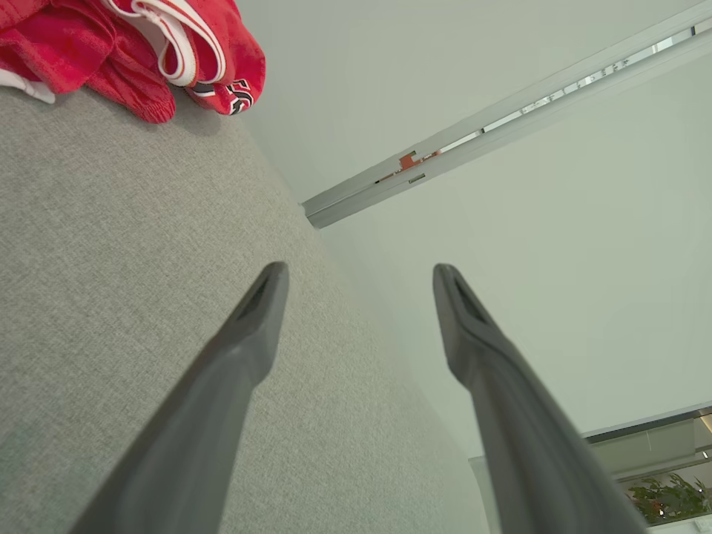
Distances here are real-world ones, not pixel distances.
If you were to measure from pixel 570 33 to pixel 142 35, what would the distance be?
0.65m

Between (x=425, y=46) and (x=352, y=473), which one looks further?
(x=425, y=46)

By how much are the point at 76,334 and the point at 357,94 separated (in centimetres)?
61.3

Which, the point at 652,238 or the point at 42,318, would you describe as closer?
the point at 42,318

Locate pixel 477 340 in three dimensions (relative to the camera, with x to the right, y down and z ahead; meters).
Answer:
(0.027, 0.017, 0.082)

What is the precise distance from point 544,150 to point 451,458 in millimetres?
580

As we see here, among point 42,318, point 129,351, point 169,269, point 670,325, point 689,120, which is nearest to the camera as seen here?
point 42,318

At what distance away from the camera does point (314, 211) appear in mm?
774

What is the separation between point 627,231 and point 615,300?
6.76 inches

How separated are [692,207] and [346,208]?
685 mm

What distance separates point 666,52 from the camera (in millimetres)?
563

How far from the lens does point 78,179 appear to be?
0.19 meters

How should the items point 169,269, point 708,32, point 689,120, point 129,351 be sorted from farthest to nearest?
point 689,120, point 708,32, point 169,269, point 129,351

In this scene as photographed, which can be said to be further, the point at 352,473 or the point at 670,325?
the point at 670,325

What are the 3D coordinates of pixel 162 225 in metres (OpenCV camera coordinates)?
(-0.125, -0.027, 0.228)

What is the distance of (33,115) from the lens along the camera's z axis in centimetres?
17.7

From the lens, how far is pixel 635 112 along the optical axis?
61.9 cm

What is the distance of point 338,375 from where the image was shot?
0.36 metres

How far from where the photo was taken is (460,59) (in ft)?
1.98

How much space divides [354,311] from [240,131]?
254mm

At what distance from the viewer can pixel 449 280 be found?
0.328 ft

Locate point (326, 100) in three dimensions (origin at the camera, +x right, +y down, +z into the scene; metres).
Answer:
(-0.055, -0.311, 0.659)

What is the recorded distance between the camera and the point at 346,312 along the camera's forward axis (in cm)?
44.3
